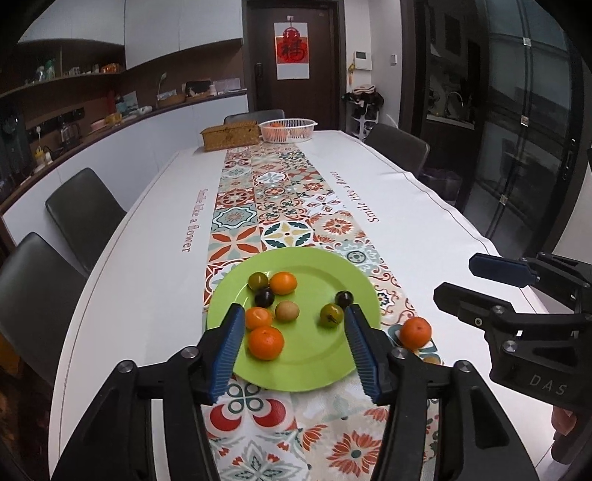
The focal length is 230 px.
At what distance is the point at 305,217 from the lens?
47.6 cm

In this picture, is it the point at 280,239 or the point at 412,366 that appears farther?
the point at 280,239

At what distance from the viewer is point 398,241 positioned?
0.406 m

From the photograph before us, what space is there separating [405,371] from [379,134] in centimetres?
97.5

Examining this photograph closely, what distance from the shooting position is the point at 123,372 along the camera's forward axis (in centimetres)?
5.8

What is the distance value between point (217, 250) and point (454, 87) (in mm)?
3198

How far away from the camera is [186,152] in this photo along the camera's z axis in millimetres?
1013

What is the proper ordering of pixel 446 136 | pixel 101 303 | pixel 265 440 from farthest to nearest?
1. pixel 446 136
2. pixel 101 303
3. pixel 265 440

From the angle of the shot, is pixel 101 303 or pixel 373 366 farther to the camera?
pixel 101 303

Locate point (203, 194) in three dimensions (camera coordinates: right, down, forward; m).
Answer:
(-0.252, -0.128, 0.592)

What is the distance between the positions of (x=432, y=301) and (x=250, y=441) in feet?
0.997

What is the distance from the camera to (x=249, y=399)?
20.4 cm

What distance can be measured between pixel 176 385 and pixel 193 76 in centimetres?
234.6

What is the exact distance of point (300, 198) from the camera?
53.8 cm

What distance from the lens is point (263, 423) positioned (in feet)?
0.597

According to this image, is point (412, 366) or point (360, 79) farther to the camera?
point (360, 79)

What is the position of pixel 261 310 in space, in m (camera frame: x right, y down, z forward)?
(-0.041, 0.082, 0.263)

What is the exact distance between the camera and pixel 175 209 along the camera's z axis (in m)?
0.539

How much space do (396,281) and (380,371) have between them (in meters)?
0.286

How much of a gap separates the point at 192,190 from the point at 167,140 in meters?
1.483

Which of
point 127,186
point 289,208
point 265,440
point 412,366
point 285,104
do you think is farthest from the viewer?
point 285,104

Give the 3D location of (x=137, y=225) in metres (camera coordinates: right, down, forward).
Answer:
(-0.408, -0.044, 0.494)

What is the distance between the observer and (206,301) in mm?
313
